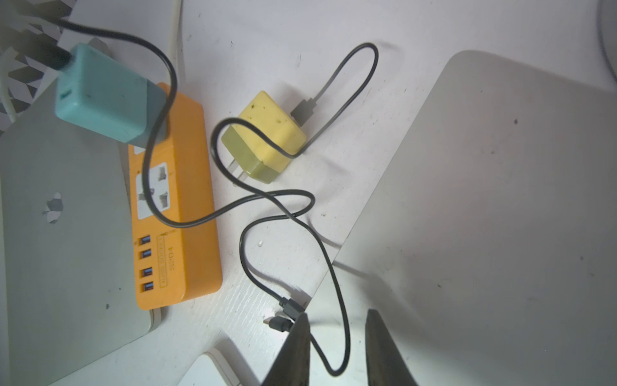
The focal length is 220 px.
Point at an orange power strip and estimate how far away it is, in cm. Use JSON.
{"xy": [178, 274], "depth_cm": 14.4}
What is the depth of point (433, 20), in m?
0.143
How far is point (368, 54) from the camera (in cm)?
15.4
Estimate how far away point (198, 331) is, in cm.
16.3
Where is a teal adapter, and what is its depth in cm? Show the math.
Position in the image: (108, 99)
Edges: (92, 130), (121, 64)
Size in the image = sqrt((121 - 92)**2 + (130 - 64)**2) = 72 px
Real size ~ 4.3 cm
Distance from the camera = focal length * real size / size in the image = 220 * 4.3 / 72 = 13.1 cm
